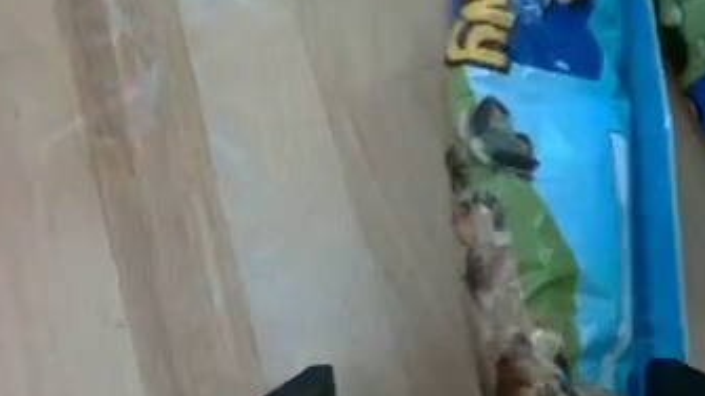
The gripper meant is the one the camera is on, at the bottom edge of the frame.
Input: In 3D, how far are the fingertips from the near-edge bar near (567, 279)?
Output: 2.7cm
